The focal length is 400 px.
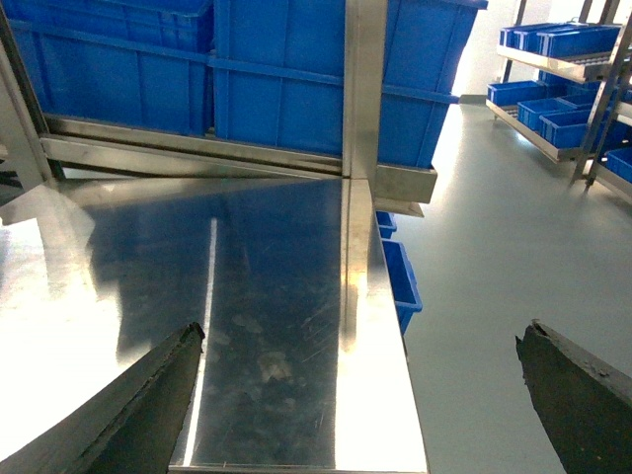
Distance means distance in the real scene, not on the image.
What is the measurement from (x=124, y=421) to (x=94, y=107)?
0.951m

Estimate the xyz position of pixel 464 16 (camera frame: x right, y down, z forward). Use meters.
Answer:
(0.249, -0.399, 0.679)

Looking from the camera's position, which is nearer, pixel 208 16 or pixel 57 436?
pixel 57 436

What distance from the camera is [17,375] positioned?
350 millimetres

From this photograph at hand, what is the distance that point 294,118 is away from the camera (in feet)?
2.591

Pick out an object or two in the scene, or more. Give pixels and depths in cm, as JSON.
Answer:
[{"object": "small blue bin", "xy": [404, 281], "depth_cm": 121.4}]

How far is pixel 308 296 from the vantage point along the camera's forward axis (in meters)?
0.453

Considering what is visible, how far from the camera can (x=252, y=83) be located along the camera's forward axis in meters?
0.756

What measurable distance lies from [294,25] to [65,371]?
0.643 meters

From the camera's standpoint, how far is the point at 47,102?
84.3cm

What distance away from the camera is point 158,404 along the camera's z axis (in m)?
0.082

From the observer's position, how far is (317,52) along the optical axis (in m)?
0.723

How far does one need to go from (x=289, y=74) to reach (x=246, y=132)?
5.90 inches

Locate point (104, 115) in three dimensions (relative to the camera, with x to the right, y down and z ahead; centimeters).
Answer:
(-46.8, -28.3, 85.0)

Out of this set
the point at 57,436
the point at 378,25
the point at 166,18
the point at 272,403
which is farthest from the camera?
the point at 166,18

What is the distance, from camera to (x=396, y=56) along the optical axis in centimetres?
72.3

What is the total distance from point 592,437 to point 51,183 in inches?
35.36

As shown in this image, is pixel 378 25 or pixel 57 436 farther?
pixel 378 25
